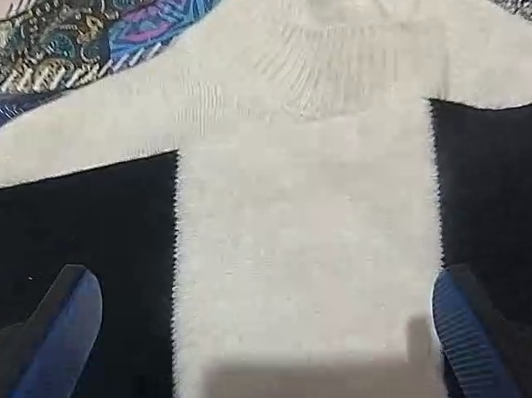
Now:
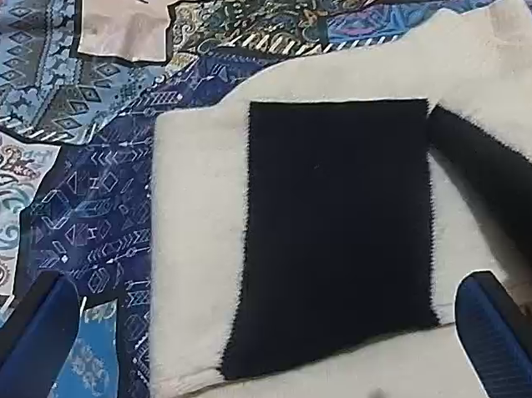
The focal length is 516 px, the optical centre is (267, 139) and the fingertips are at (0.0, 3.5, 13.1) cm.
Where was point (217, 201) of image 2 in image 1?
out of view
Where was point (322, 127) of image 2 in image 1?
[36, 217]
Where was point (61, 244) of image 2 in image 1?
out of view
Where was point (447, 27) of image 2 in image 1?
[233, 17]
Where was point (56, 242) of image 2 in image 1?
out of view
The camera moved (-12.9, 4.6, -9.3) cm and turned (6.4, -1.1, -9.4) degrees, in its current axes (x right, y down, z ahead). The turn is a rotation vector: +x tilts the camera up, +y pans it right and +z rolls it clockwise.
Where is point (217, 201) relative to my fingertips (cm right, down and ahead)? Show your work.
In image 1: out of view, so can't triangulate
Depth by eye: about 26.6 cm
Right of the camera = (x - centre x) * depth / focal length = (217 - 267) * 26.6 / 516 = -2.6 cm
Down from the camera = (y - centre y) * depth / focal length = (201 - 139) * 26.6 / 516 = 3.2 cm
Offset = (right, down, depth) - fingertips = (-2.6, 3.2, 26.6) - (0.0, 3.5, 13.1) = (-2.6, -0.3, 13.5) cm
Between the fingers? no
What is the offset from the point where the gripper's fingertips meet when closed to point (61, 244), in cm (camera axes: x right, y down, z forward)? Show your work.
In image 1: out of view, so can't triangulate
Depth by eye: about 30.8 cm
Right of the camera: about -13.2 cm
Down from the camera: about 6.7 cm
Offset = (right, down, depth) - fingertips = (-13.2, 6.7, 30.8) - (0.0, 3.5, 13.1) = (-13.2, 3.2, 17.7) cm
Between the fingers? no
